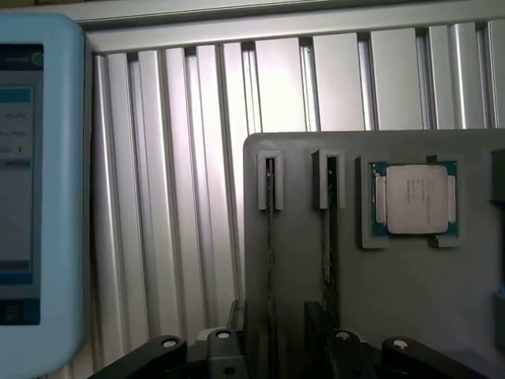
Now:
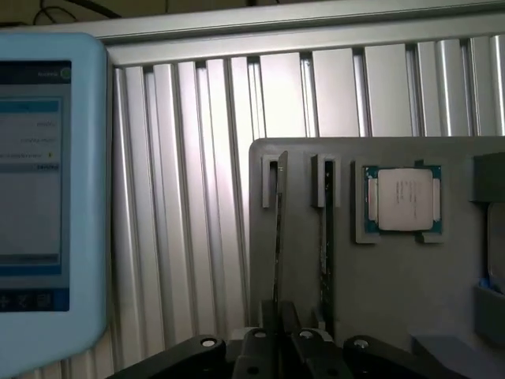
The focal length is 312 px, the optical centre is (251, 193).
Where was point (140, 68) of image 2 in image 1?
[123, 55]
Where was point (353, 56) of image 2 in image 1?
[358, 42]
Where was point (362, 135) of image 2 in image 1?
[368, 128]
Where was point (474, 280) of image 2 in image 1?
[494, 288]
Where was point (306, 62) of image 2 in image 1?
[306, 49]
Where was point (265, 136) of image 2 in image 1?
[261, 131]
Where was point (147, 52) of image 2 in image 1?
[132, 38]
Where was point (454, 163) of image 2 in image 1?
[469, 159]
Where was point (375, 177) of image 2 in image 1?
[384, 174]
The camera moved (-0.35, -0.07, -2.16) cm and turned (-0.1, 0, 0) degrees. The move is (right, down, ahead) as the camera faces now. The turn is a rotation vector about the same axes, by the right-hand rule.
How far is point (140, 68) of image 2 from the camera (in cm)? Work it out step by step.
Match in image 1: (123, 55)
Lens distortion: small
Corrected for the turn = (123, 55) rotated by (0.1, 0, 0) degrees = (123, 54)
Parallax in x = 123 - 140 = -17 px
Pixels from centre = 123 - 251 = -128 px
Depth = (focal length * move right - pixels from centre * move ahead) / parallax = (312 * (-0.35) - (-128) * (-2.16)) / (-17) = (-109.2 - 276.48) / (-17) = -385.68 / (-17) = 22.7 cm
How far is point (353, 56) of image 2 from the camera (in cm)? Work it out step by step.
Match in image 1: (358, 42)
Lens distortion: small
Corrected for the turn = (358, 42) rotated by (0.1, 0, 0) degrees = (358, 41)
Parallax in y = 41 - 56 = -15 px
Pixels from centre = 41 - 193 = -152 px
Depth = (focal length * move down - pixels from centre * move ahead) / parallax = (312 * (-0.07) - (-152) * (-2.16)) / (-15) = (-21.84 - 328.32) / (-15) = -350.16 / (-15) = 23.3 cm
